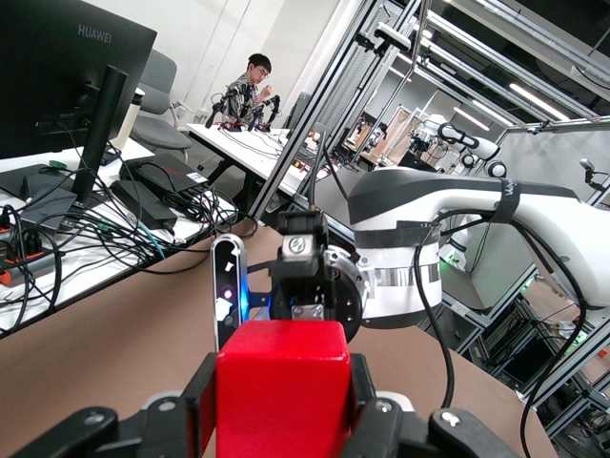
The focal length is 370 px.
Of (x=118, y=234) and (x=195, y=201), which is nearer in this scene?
(x=118, y=234)

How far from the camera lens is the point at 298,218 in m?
0.216

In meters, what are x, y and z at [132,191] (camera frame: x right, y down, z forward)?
(-0.479, -0.114, 1.006)

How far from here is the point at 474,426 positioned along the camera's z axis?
0.103 metres

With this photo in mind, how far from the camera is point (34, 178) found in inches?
32.57

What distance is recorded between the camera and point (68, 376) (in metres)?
0.530

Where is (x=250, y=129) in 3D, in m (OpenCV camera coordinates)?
(-0.427, -0.766, 2.726)

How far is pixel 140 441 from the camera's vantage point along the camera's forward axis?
9.5 cm

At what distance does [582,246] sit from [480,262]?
2.411 meters

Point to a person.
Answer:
(249, 82)

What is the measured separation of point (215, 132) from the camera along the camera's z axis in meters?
2.272

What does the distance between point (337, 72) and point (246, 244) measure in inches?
24.51

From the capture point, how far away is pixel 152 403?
11.5 cm

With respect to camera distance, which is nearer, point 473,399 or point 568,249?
point 568,249

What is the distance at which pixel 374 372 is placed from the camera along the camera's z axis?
95.9cm

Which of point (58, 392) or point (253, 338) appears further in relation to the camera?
point (58, 392)

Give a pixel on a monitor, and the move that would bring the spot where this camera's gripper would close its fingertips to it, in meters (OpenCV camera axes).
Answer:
(68,76), offset (-0.473, -0.377, 0.573)

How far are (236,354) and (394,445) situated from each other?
67 mm

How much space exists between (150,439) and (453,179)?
14.91 inches
